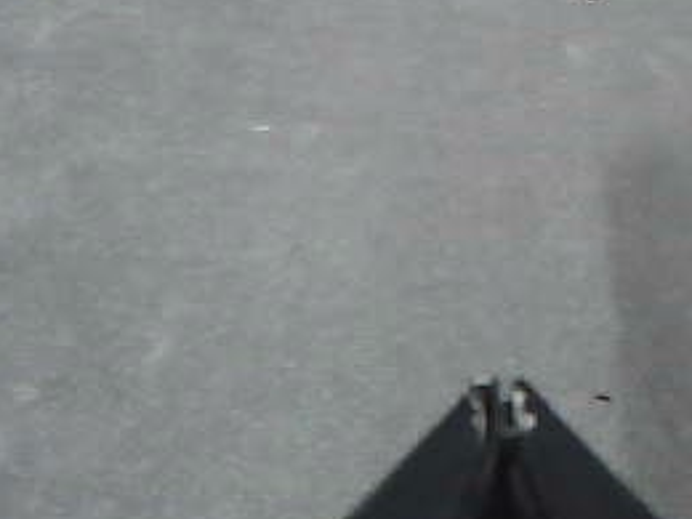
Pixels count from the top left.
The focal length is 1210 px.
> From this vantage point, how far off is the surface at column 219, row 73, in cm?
approximately 43.6 centimeters
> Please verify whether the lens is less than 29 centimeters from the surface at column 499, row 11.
no
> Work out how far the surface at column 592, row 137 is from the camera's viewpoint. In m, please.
approximately 0.398 meters
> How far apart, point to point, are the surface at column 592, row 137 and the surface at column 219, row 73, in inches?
approximately 5.3 inches
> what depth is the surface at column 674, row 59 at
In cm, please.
approximately 44.1 centimeters
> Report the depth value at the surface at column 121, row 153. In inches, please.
approximately 15.5 inches
